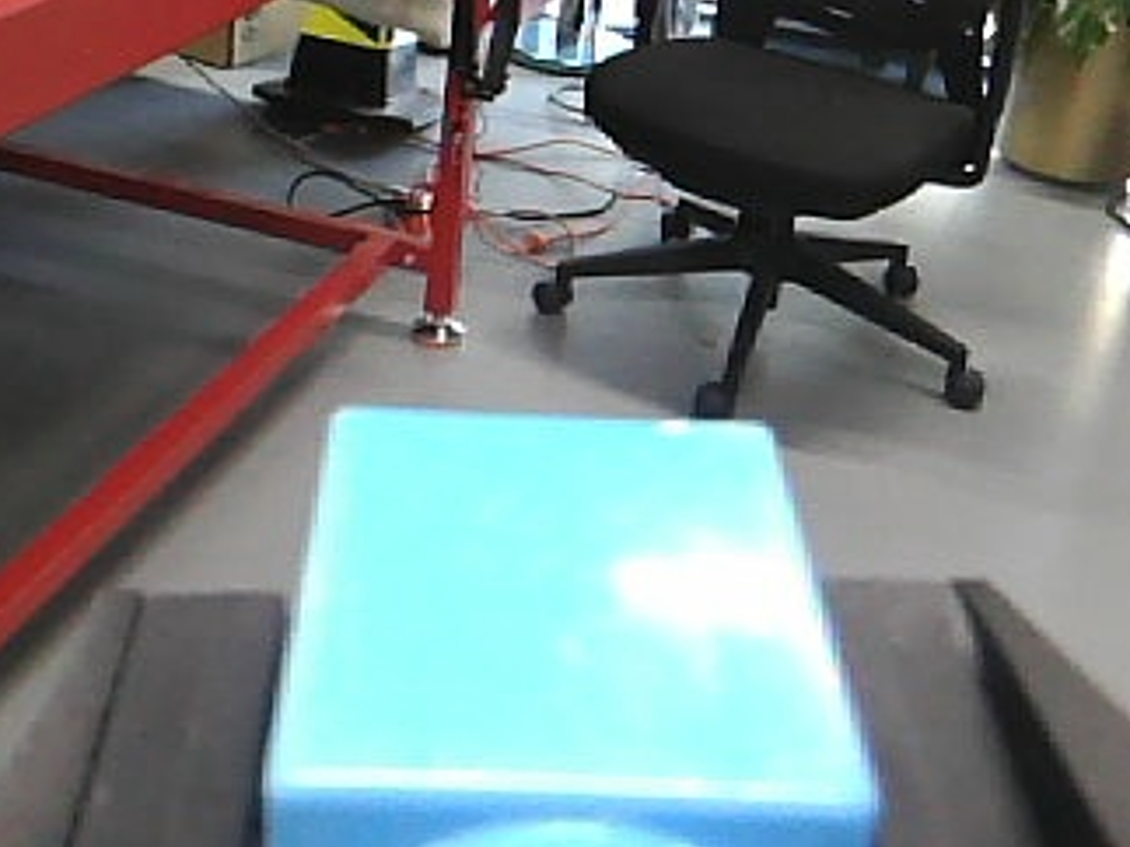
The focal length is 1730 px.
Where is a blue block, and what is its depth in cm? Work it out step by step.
Location: (575, 792)
Opposite edges: (267, 775), (869, 775)
Apparent size = 869 - 267 = 602 px
Physical size ≈ 2.8 cm
Depth = focal length × physical size / apparent size = 1730 × 2.8 / 602 = 8.0 cm
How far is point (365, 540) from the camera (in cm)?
9.6
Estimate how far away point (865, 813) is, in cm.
8.2
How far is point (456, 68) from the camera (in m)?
2.314
